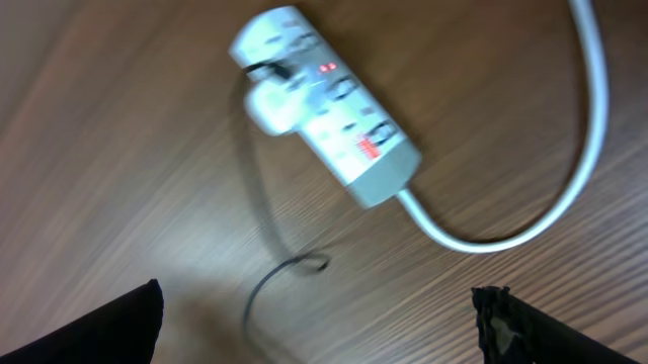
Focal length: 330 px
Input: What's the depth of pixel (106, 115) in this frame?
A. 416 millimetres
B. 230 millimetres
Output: A
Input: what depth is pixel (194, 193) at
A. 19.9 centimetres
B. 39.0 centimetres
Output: B
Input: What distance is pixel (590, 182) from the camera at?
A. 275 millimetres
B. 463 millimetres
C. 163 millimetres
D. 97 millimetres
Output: A
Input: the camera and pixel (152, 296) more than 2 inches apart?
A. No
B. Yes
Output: B
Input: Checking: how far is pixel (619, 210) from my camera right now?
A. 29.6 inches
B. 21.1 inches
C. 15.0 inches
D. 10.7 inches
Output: D
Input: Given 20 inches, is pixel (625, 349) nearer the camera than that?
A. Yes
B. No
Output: A
